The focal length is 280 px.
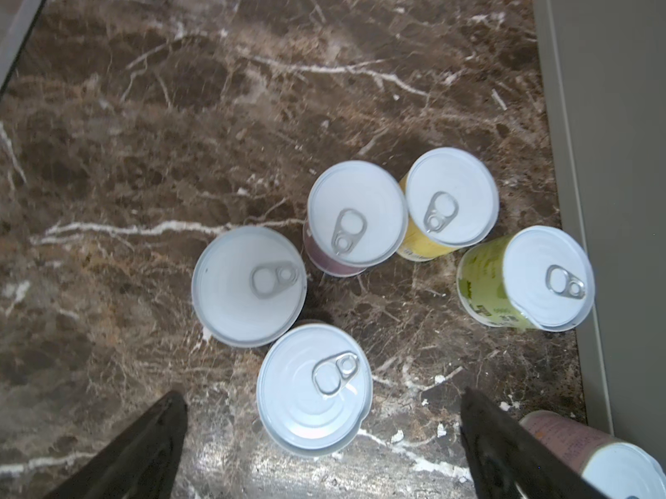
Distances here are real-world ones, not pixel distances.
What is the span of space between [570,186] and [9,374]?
0.521 m

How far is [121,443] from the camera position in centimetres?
6.8

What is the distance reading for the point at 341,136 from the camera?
0.925ft

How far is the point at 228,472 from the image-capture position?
217 mm

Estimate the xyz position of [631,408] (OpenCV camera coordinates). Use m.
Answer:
(0.240, 0.120, 0.235)

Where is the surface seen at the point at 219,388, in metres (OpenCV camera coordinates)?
(-0.094, 0.107, 0.226)

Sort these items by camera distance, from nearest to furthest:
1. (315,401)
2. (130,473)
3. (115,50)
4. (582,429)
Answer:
(130,473) < (315,401) < (582,429) < (115,50)

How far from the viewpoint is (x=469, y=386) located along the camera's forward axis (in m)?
0.256

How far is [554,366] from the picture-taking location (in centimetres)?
27.1

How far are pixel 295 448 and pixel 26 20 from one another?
435 millimetres

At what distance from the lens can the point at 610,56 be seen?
0.261 meters

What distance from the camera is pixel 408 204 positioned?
0.211m

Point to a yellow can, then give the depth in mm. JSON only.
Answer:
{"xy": [418, 246], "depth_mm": 232}

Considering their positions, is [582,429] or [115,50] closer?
[582,429]

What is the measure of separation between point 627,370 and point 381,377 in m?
0.199

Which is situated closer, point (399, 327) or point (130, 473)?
point (130, 473)

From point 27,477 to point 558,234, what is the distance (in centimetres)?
43.7

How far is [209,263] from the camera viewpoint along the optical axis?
18.5 cm
